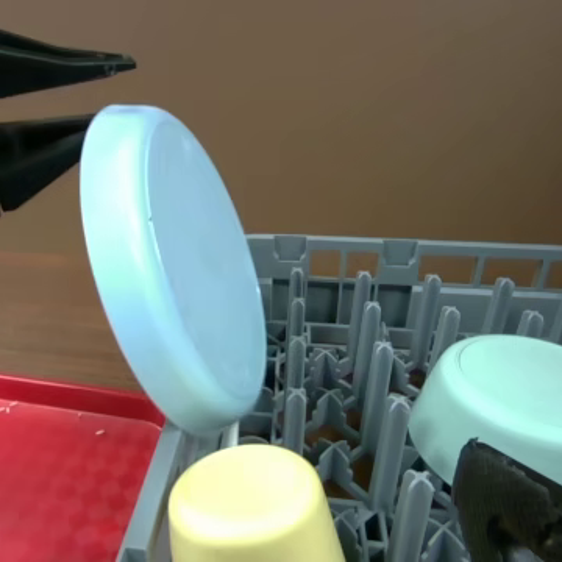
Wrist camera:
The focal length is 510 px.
Query: In the tool frame, what is the left/right and up/down move toward the cup at (247,515)? In centimetres, please. Count right and up as positive.
Result: (1.1, -7.1)
